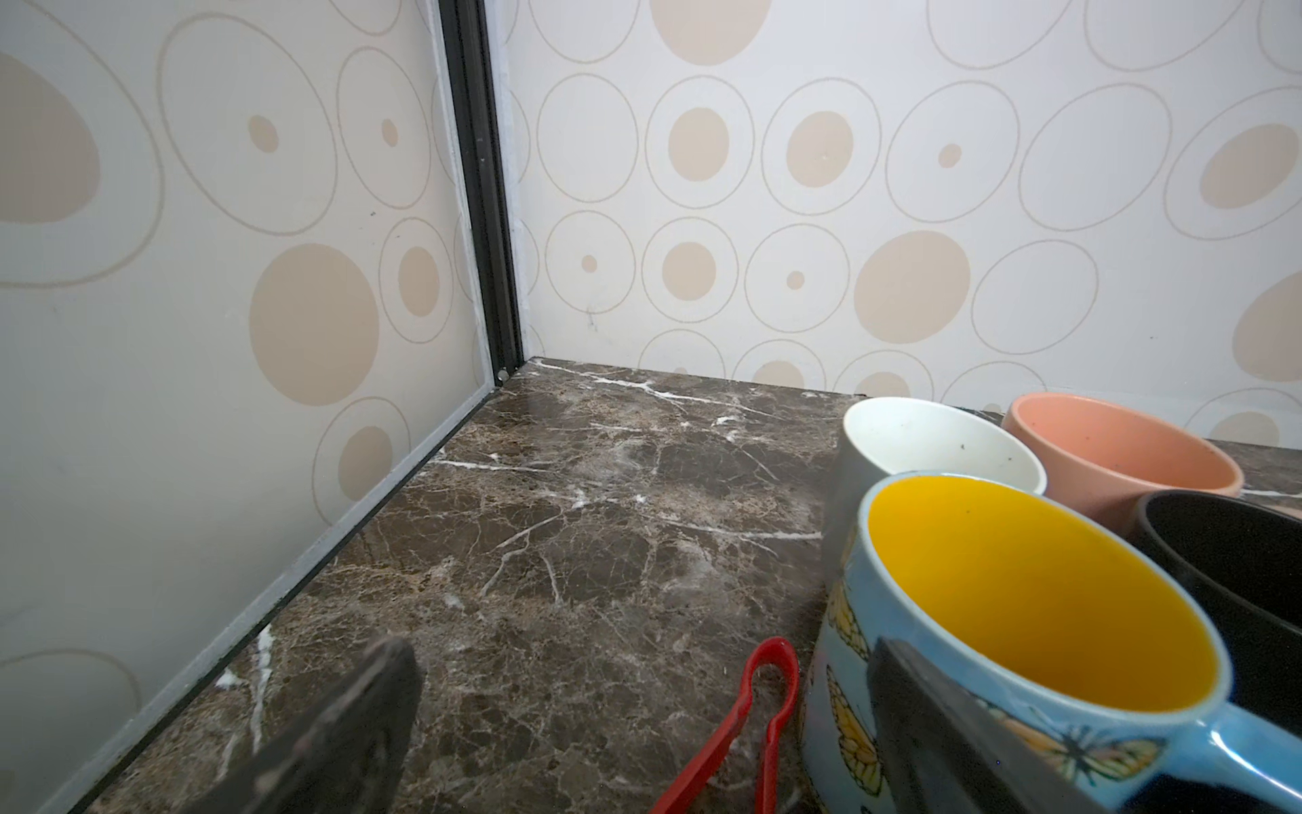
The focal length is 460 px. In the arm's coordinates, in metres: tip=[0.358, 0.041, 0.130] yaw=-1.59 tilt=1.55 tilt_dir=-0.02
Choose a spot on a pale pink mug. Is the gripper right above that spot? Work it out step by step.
Pale pink mug: at (1114, 453)
Spot straight below the gripper: below the picture
Offset right in the picture ~ 0.272 m
Offset up in the picture ~ 0.157 m
Picture right, in the arm's axes = (cos(yaw), sin(yaw)) = (cos(-1.59), sin(-1.59)) = (-0.019, -1.000)
Picture up, in the arm's axes = (-sin(yaw), cos(yaw)) = (1.000, -0.019)
Move = offset right * picture right + offset up * picture up = 0.272 * (-0.019, -1.000) + 0.157 * (1.000, -0.019) = (0.152, -0.275) m
Goal = tip + move = (0.358, 0.041) + (0.152, -0.275) = (0.510, -0.234) m
Length of the move = sqrt(0.152**2 + (-0.275)**2) = 0.314 m
Lined up (within 0.02 m)? 0.314 >= 0.02, so no
